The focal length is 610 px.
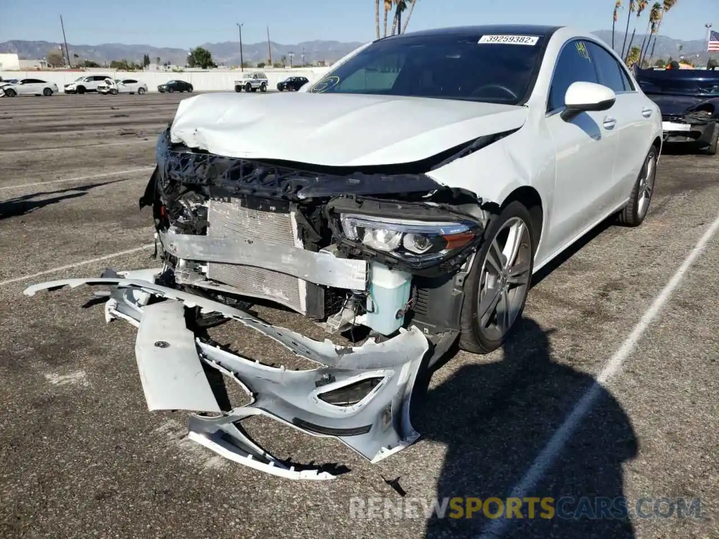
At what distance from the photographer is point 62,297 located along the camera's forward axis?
4.24 meters

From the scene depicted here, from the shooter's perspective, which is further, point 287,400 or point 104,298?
point 104,298

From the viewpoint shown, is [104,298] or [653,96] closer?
[104,298]

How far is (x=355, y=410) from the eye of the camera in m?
2.50

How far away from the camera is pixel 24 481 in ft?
7.88

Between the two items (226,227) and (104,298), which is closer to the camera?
(226,227)

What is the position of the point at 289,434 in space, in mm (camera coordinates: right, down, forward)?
(-310, 731, 2709)

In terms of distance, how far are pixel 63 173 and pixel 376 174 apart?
27.3 feet

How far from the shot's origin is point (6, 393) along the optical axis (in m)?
3.03

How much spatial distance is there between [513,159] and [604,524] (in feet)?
5.63

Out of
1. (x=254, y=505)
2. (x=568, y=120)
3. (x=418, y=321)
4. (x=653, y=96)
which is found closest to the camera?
(x=254, y=505)

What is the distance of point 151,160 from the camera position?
1109cm

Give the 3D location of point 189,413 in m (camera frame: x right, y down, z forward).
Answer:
(-0.80, 0.68, 2.87)

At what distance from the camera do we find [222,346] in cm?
350

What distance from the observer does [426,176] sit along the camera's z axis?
256cm

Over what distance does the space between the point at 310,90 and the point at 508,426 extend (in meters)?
2.84

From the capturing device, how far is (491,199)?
9.15ft

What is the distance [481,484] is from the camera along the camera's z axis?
7.84ft

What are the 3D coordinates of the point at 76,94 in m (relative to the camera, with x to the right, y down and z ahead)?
(-21.15, -13.06, 45.56)

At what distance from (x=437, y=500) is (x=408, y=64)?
2934 millimetres

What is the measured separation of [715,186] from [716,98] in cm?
365

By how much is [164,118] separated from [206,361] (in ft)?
66.8

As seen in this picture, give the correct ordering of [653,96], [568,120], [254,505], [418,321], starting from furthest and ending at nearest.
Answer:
1. [653,96]
2. [568,120]
3. [418,321]
4. [254,505]
